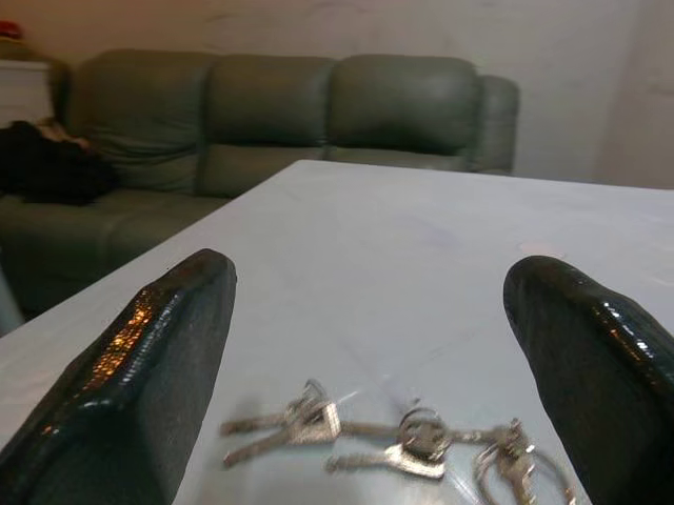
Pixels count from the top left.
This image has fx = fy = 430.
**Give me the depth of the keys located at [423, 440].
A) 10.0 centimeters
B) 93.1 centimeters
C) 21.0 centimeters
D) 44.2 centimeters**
C)

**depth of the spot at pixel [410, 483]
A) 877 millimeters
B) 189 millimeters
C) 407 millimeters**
B)

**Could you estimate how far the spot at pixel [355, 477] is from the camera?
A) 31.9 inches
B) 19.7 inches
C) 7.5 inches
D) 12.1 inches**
C)

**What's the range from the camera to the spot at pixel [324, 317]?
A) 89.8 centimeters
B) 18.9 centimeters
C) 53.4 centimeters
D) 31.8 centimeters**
D)

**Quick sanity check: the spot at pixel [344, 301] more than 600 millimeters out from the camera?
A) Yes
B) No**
B)

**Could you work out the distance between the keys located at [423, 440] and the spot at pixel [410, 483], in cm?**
2.6 centimeters

